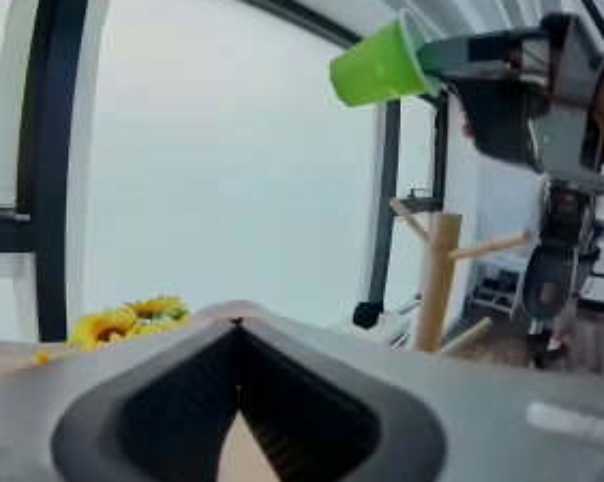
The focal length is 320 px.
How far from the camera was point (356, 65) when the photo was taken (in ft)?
0.786

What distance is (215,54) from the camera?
939 millimetres

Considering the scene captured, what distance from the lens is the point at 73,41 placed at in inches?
21.55

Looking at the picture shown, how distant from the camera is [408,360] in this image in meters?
0.084

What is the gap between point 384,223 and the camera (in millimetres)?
1891

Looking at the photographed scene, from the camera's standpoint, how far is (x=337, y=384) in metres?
0.078

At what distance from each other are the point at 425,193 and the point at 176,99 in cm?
197.4

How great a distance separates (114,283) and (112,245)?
12.5cm

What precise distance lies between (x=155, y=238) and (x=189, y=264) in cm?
16.5

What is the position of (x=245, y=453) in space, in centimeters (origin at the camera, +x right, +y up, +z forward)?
(-6.2, -28.1, 40.6)

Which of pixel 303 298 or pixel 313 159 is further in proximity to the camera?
pixel 303 298

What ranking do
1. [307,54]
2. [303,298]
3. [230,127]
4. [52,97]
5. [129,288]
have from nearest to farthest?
[52,97]
[129,288]
[230,127]
[307,54]
[303,298]

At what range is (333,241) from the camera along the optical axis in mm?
1653

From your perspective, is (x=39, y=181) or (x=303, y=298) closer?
(x=39, y=181)

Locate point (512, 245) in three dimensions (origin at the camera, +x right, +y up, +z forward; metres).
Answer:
(0.127, -0.007, 0.190)

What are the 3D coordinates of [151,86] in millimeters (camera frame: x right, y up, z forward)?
(-445, 453, 815)

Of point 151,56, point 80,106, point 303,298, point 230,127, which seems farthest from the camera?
point 303,298

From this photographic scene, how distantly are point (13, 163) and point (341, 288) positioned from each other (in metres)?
1.583

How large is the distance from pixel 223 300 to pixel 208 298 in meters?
0.070

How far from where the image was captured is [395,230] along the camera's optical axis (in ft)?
6.916

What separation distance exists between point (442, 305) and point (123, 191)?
2.892 feet

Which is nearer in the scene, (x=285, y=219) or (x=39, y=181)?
(x=39, y=181)

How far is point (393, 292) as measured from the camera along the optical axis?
7.501ft
